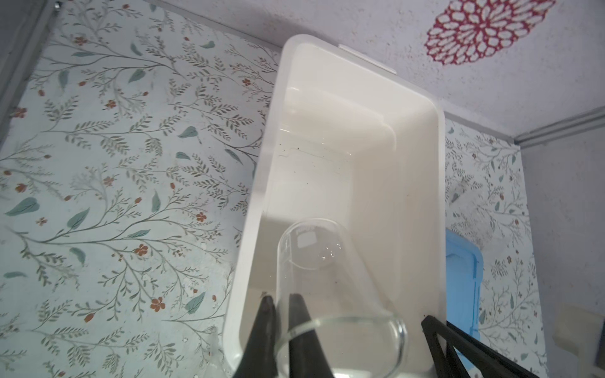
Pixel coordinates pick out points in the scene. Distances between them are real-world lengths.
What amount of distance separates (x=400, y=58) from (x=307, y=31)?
0.701ft

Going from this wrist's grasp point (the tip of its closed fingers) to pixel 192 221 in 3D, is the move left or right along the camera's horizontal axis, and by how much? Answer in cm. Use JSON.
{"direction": "left", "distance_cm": 14.5}

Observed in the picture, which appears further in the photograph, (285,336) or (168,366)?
(168,366)

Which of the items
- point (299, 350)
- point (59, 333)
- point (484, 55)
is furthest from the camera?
point (484, 55)

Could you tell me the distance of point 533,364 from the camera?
495mm

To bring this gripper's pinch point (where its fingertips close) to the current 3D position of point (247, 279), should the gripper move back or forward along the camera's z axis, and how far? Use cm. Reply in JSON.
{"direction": "forward", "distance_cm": 9.2}

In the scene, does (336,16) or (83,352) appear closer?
(83,352)

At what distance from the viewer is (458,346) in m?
0.202

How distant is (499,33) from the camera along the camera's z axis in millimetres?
393

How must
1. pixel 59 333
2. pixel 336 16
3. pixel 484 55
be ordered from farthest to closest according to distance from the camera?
1. pixel 484 55
2. pixel 336 16
3. pixel 59 333

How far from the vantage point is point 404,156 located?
32.6 cm

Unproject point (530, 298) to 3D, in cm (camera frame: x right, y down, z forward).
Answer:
(61.6, 26.0, 53.0)

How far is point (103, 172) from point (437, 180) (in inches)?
18.13

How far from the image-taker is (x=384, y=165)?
363 mm

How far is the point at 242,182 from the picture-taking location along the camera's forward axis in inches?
14.55

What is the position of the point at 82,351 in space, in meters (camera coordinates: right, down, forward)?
(-0.258, 0.198, 0.270)

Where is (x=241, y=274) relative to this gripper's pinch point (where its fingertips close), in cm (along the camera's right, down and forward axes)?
(-3.7, 2.1, 9.2)

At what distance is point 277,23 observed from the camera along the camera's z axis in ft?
1.384

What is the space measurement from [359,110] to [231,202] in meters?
0.249

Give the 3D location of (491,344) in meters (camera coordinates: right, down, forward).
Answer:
(0.461, 0.326, 0.470)

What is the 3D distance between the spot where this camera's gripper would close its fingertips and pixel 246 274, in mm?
100

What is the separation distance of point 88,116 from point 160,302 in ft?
0.922

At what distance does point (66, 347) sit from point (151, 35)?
454 mm

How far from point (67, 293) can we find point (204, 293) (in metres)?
0.170

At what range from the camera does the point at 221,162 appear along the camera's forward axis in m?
0.365

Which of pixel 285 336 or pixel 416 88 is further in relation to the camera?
pixel 416 88

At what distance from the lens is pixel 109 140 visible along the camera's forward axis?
32.2cm
